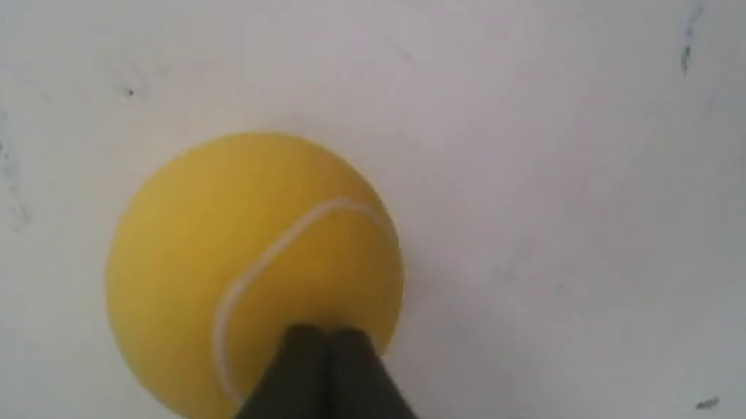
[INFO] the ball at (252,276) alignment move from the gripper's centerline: left: 1.2 cm, up: 1.4 cm
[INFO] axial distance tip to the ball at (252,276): 1.1 cm
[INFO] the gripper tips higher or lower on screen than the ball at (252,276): lower
